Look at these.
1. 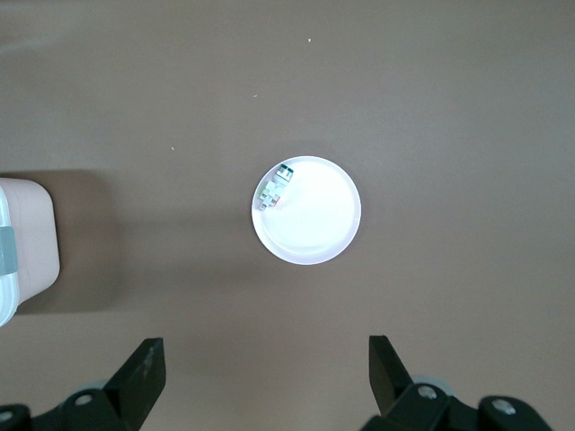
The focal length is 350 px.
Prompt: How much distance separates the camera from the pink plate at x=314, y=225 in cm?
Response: About 60 centimeters.

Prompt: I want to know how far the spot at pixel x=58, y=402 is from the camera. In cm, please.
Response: About 65 centimeters.

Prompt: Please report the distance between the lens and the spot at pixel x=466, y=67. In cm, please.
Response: About 57 centimeters.

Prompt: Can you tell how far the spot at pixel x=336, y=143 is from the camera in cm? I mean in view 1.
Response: About 59 centimeters.

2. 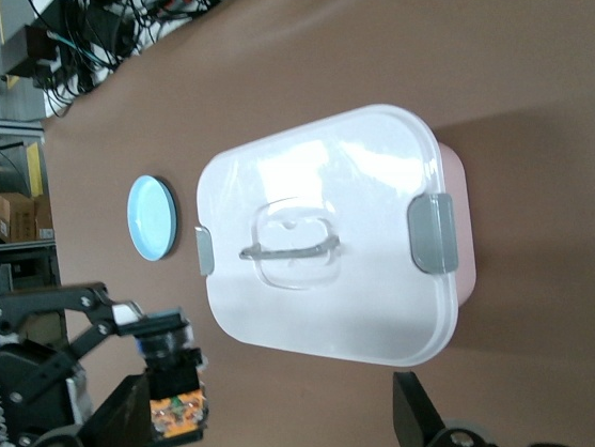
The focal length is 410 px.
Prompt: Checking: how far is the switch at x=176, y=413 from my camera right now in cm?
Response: About 24 centimeters.

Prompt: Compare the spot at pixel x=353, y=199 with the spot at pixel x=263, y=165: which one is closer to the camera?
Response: The spot at pixel x=353, y=199.

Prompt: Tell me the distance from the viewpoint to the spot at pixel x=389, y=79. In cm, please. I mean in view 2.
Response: About 52 centimeters.

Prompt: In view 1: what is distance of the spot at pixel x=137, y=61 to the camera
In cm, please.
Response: About 58 centimeters.

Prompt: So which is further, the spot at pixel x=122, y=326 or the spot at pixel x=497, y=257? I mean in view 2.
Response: The spot at pixel x=497, y=257.

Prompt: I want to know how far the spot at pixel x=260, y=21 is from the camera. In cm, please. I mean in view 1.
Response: About 57 centimeters.

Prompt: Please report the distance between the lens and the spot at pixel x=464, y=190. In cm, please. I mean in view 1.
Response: About 60 centimeters.

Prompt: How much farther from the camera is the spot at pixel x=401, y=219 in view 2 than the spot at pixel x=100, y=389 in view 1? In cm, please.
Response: 24 centimeters.

